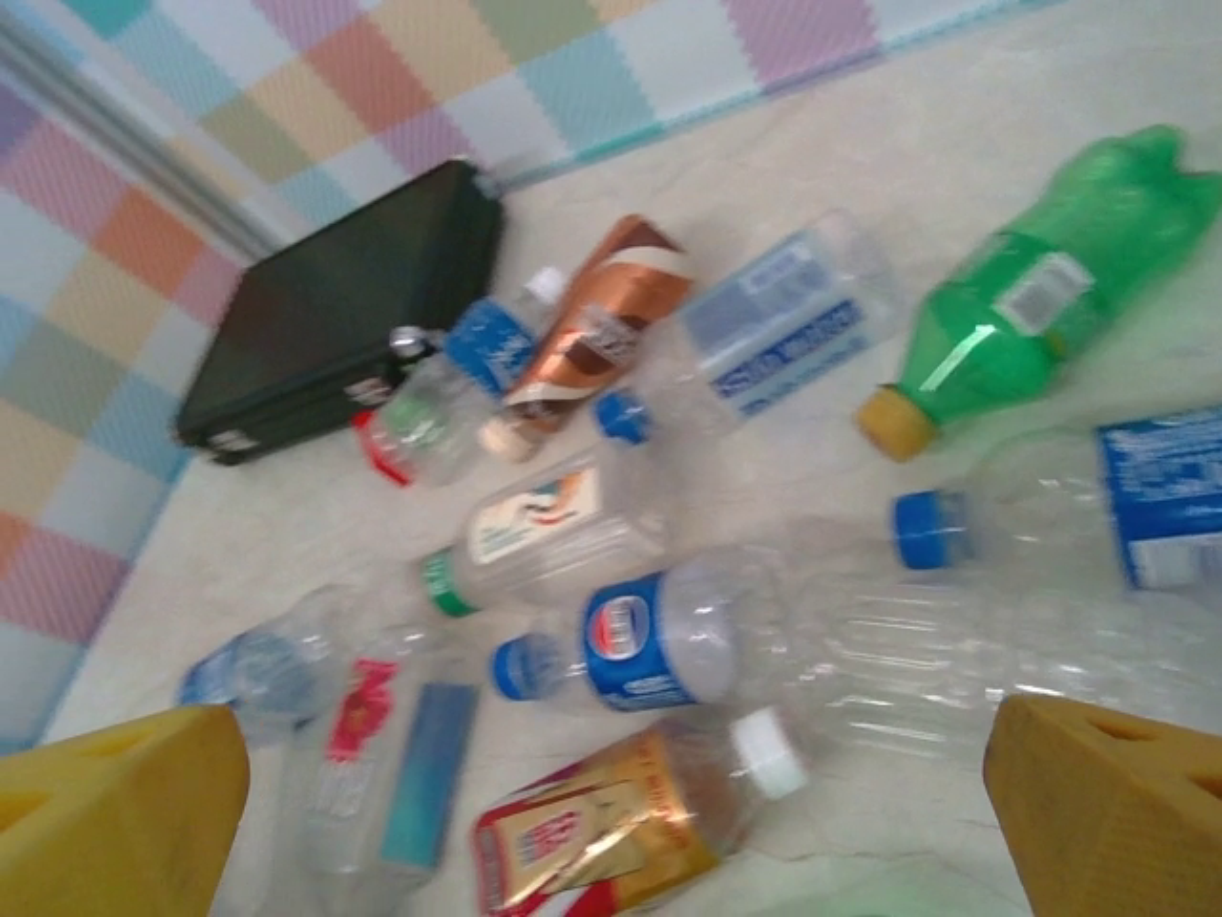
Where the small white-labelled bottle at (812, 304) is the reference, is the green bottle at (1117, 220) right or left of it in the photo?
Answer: right
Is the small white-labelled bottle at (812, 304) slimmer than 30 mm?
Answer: no
